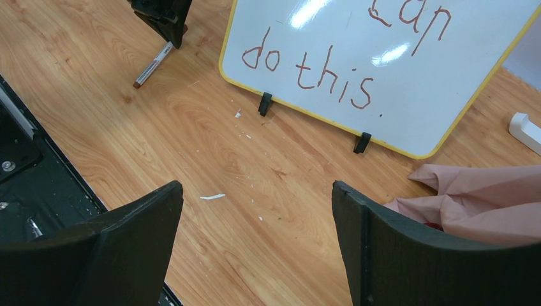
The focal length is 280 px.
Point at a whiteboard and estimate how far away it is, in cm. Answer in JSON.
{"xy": [382, 65], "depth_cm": 36.4}
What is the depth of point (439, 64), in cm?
34.7
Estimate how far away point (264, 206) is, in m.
0.377
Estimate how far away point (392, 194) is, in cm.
40.5
